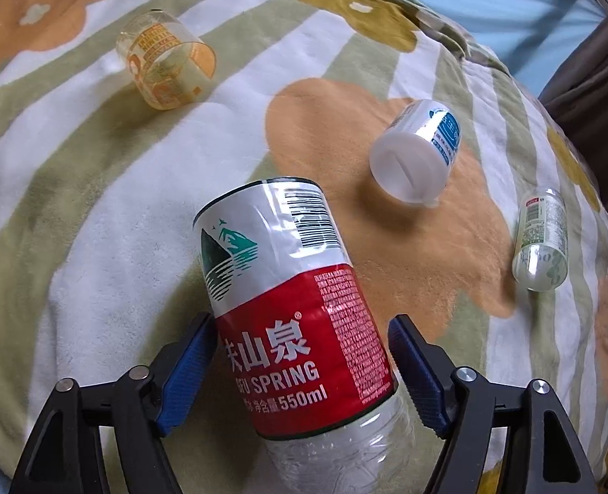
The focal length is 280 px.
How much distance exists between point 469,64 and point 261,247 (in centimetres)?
60.6

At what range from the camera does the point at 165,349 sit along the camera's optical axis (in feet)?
0.270

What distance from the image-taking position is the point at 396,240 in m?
0.188

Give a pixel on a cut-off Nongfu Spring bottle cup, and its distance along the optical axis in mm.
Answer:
[290,331], 83 mm

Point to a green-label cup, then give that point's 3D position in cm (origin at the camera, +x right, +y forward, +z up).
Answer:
[541,243], at (20.9, 18.5, 0.2)

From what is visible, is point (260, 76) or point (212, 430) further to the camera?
point (260, 76)

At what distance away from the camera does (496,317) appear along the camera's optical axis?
0.187 m

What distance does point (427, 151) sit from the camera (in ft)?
0.559

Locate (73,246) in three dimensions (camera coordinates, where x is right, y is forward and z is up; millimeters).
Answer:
(-124, 115, 0)

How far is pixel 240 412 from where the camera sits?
119 mm

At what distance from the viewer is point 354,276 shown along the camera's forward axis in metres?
0.105

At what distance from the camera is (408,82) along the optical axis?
303mm

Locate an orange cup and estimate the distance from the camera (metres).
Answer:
[166, 62], 0.142 metres

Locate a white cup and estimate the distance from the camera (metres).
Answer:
(417,156), 0.175 metres

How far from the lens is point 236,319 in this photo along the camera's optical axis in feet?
0.292

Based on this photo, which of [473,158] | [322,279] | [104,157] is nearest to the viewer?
[322,279]

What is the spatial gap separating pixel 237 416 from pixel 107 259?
0.102 m

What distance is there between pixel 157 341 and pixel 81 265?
5.7cm

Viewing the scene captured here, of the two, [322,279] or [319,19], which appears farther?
[319,19]

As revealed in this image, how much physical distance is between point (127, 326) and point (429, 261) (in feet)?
0.632

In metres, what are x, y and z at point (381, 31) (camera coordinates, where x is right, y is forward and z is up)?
(0.125, 0.347, 0.348)

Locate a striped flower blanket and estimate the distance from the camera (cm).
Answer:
[74, 248], 11.5 cm
